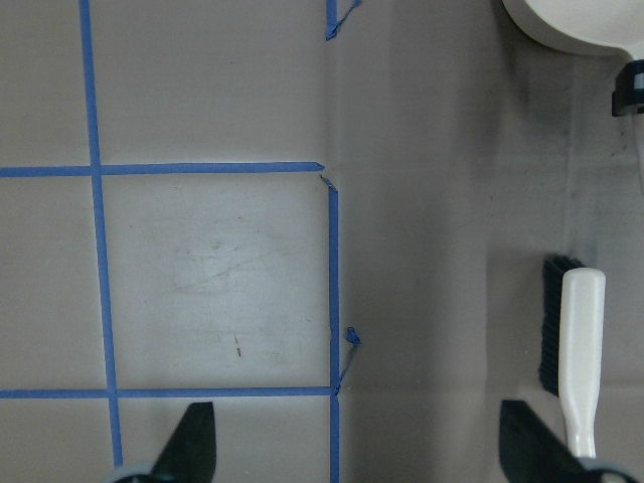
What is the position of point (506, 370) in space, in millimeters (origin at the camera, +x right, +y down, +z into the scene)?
(194, 135, 497)

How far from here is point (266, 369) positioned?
497 millimetres

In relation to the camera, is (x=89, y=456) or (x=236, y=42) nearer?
(x=236, y=42)

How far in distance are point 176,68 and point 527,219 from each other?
383 mm

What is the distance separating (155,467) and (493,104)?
450 millimetres

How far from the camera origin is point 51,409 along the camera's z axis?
50.3cm

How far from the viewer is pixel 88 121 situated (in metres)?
0.465

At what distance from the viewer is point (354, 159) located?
469 mm

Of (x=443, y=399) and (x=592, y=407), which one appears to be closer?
(x=592, y=407)

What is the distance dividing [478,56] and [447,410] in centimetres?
36.5

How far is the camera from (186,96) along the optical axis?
0.462m

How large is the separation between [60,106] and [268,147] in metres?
0.210

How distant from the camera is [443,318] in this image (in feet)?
1.606

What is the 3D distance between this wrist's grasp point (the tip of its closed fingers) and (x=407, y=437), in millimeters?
386

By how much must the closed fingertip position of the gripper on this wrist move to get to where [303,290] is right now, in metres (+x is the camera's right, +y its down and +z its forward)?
(-0.035, -0.009, 0.326)

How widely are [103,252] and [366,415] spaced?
0.327 m

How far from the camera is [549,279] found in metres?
0.483

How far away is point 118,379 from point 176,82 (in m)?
0.317

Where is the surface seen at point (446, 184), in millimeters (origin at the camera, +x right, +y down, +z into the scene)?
(123, -60, 472)

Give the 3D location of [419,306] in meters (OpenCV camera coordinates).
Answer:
(0.099, 0.066, 0.488)

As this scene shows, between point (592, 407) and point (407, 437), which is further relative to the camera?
point (407, 437)

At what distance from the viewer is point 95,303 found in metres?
0.489

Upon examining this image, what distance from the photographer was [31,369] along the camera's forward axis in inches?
19.61

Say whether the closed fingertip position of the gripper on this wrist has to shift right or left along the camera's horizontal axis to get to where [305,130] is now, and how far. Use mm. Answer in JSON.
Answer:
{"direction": "left", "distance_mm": 32}

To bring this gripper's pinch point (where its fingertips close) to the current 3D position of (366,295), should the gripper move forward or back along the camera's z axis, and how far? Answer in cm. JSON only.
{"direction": "forward", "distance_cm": 32.7}
